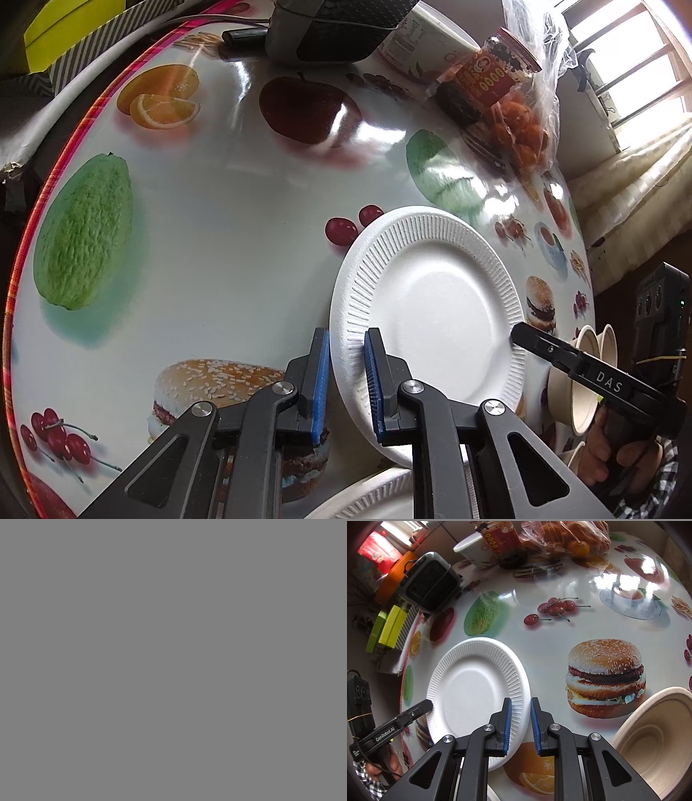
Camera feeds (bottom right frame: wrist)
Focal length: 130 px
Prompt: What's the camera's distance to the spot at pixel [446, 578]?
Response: 0.206 m.

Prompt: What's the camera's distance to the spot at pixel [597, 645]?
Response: 0.124 m.

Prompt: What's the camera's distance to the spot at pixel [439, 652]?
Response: 0.216 m.

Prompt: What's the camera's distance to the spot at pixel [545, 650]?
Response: 0.144 m.

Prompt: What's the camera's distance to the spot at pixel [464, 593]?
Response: 0.239 m.

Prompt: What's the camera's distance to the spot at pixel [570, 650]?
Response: 0.134 m.

